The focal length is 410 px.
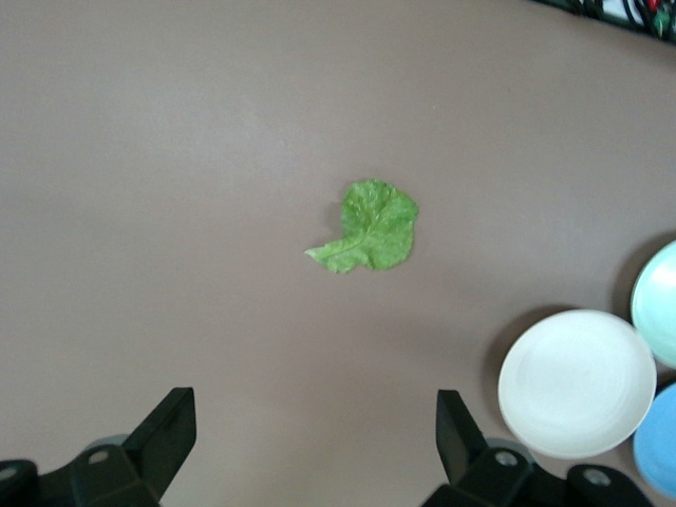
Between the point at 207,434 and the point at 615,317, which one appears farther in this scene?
the point at 207,434

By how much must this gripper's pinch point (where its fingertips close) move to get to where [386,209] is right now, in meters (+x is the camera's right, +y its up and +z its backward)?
(0.074, 0.131, -0.421)

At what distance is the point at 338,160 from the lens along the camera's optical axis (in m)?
0.587

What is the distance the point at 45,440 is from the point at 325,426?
457 millimetres

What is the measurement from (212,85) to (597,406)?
2.408 feet

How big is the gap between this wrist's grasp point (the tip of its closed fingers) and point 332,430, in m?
0.522

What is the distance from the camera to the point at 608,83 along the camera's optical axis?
56.3 centimetres

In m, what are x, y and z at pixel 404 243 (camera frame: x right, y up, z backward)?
(0.091, 0.021, -0.593)

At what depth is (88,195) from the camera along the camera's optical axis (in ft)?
1.982

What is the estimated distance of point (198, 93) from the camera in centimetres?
58.0

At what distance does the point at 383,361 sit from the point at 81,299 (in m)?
0.475

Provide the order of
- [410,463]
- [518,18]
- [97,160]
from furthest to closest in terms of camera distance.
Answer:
[410,463] > [97,160] > [518,18]

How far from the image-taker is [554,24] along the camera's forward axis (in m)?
0.556

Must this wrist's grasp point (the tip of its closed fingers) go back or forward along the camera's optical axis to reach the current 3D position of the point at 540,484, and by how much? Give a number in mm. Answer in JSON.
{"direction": "back", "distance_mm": 63}

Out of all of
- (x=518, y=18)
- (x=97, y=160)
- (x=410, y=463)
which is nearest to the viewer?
(x=518, y=18)

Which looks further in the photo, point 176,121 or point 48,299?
point 48,299

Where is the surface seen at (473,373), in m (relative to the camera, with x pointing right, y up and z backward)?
(0.202, -0.176, -0.623)

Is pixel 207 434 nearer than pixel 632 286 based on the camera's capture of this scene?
No

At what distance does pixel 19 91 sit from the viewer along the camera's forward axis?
58.7 centimetres

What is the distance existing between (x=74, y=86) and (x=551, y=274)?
2.445 ft

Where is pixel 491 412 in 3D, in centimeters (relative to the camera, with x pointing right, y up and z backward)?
(23.3, -23.9, -63.0)

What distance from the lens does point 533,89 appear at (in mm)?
567

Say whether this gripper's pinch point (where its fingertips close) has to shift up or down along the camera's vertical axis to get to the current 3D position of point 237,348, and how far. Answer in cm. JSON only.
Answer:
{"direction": "down", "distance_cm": 7.6}

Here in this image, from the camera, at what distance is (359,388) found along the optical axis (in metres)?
0.632

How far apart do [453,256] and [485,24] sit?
323 millimetres

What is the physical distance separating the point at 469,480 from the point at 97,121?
0.673 metres

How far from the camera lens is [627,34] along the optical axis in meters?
0.555
